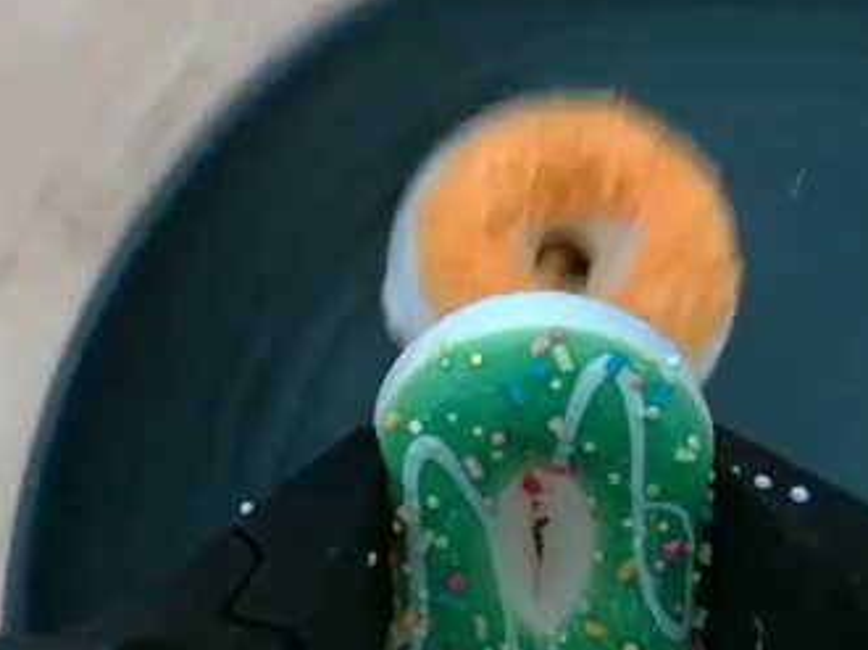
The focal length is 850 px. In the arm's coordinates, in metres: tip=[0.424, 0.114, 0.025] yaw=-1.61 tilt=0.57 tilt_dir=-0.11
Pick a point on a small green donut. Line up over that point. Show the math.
Small green donut: pixel (540, 411)
Where the gripper would land: (524, 441)
Offset right in the image ~ -0.002 m
Offset up in the image ~ 0.002 m
Image right, in the arm's axes = (cos(yaw), sin(yaw)) = (cos(-1.61), sin(-1.61)) = (-0.039, -0.999)
Image up, in the arm's axes = (-sin(yaw), cos(yaw)) = (0.999, -0.039)
Move = offset right * image right + offset up * image up = -0.002 * (-0.039, -0.999) + 0.002 * (0.999, -0.039) = (0.002, 0.002) m
New position = tip + move = (0.424, 0.114) + (0.002, 0.002) = (0.426, 0.116) m
Distance to move = sqrt(0.002**2 + 0.002**2) = 0.003 m
Lined up before moving (within 0.02 m)? 0.003 < 0.02, so yes
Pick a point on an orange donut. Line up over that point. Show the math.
Orange donut: pixel (564, 201)
Where the gripper would land: (524, 441)
Offset right in the image ~ 0.007 m
Offset up in the image ~ 0.033 m
Image right, in the arm's axes = (cos(yaw), sin(yaw)) = (cos(-1.61), sin(-1.61)) = (-0.039, -0.999)
Image up, in the arm's axes = (-sin(yaw), cos(yaw)) = (0.999, -0.039)
Move = offset right * image right + offset up * image up = 0.007 * (-0.039, -0.999) + 0.033 * (0.999, -0.039) = (0.033, -0.008) m
New position = tip + move = (0.424, 0.114) + (0.033, -0.008) = (0.457, 0.106) m
Distance to move = sqrt(0.033**2 + (-0.008)**2) = 0.034 m
Lined up before moving (within 0.02 m)? 0.034 >= 0.02, so no
